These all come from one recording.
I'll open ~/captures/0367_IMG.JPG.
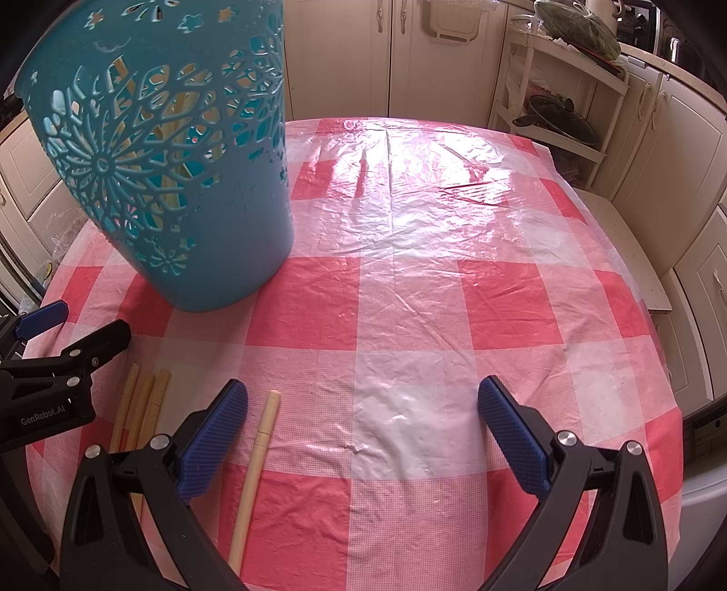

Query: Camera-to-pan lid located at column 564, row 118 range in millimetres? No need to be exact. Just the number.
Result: 562
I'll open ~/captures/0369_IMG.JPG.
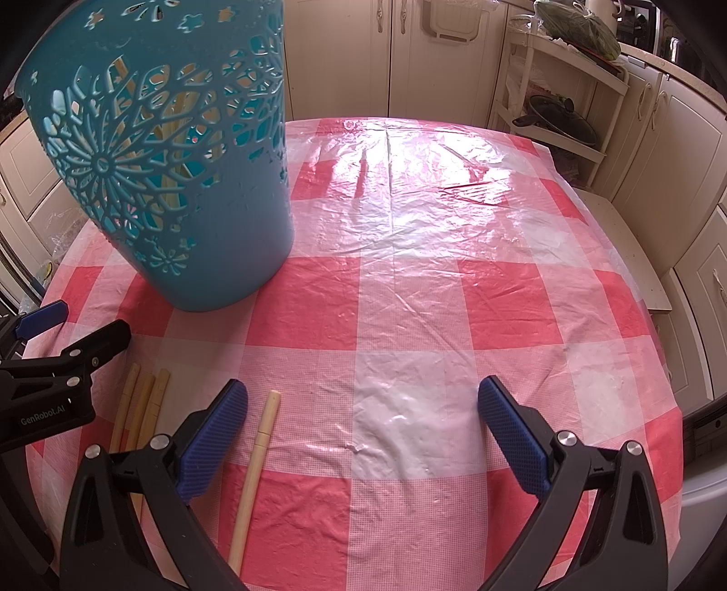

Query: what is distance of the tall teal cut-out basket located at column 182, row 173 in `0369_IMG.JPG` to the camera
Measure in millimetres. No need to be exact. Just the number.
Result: 71
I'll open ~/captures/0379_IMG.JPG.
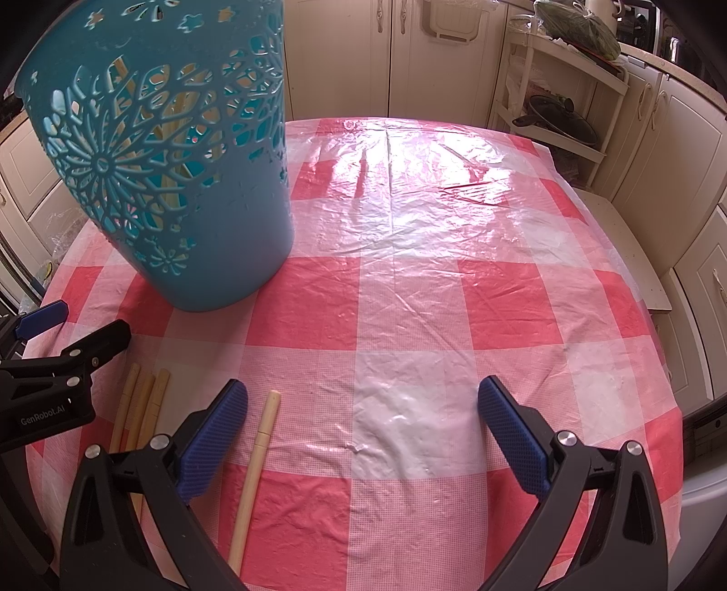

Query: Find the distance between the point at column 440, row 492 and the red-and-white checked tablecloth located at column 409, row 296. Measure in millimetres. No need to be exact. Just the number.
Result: 94
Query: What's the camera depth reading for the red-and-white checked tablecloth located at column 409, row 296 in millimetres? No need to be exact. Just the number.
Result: 140
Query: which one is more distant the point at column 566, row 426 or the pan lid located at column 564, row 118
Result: pan lid located at column 564, row 118
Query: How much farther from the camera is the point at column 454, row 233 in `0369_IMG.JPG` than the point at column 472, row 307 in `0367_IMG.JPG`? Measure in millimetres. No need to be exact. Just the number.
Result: 30
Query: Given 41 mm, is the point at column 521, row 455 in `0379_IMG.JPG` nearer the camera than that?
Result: Nope.
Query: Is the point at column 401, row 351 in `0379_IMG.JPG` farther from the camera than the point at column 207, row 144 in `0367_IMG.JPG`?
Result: Yep.
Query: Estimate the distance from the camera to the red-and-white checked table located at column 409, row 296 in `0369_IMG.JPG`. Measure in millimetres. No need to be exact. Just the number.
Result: 140
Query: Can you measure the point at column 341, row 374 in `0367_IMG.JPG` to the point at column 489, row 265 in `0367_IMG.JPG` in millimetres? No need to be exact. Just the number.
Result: 104
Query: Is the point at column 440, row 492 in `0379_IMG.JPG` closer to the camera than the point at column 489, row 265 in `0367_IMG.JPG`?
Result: Yep.
